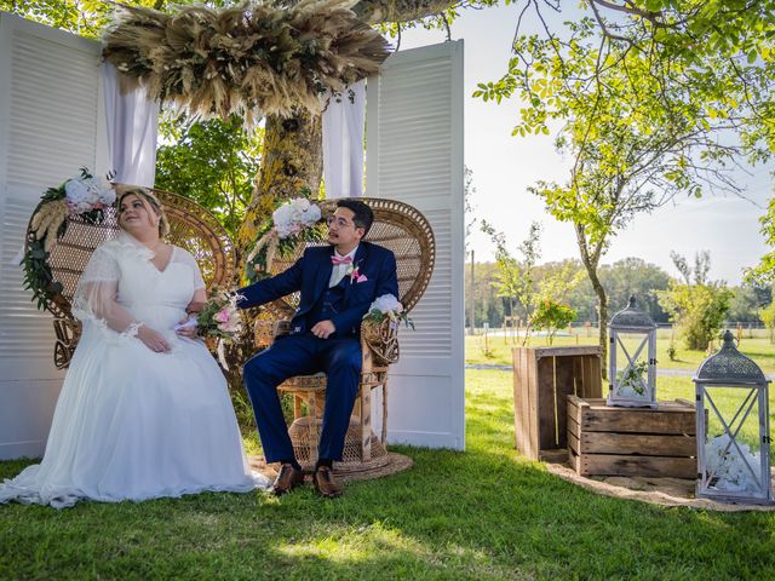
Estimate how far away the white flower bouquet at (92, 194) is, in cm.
345.5
